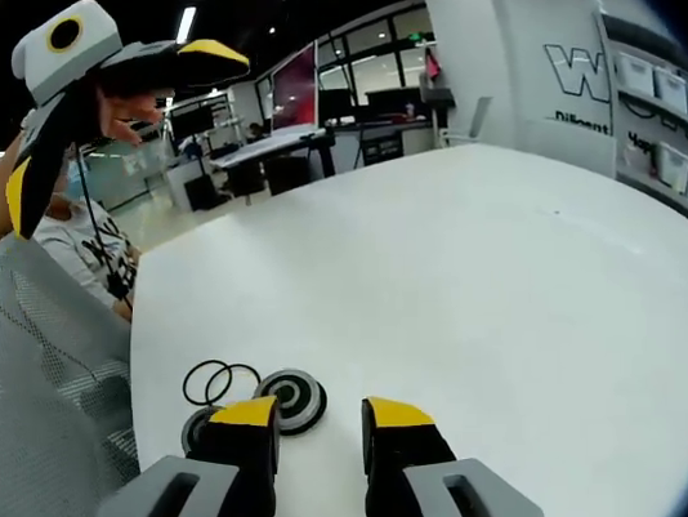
**Give me the range from the camera to the wheel at (290, 401).**
about 13.8 cm

**Of the two, the spot at pixel (516, 169) and the spot at pixel (280, 489), which one is farther back?**
the spot at pixel (516, 169)

**Calculate the distance from the wheel at (290, 401) to the spot at pixel (182, 331).**
about 15.4 cm

